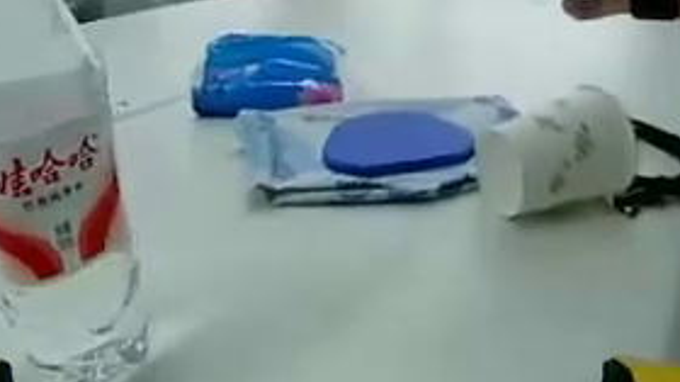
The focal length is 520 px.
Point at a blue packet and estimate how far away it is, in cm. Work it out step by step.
Pixel: (265, 71)
Edge pixels: (197, 74), (341, 74)
Size in the image = 341 − 197 = 144 px
Real size ≈ 13.2 cm
Depth = focal length × real size ÷ size in the image = 520 × 13.2 ÷ 144 = 47.7 cm
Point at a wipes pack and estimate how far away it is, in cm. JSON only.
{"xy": [367, 149], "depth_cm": 34.6}
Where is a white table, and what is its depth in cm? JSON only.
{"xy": [380, 363], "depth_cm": 19.1}
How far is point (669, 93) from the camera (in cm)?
50.1
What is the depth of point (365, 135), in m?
0.365
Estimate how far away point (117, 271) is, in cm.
15.9
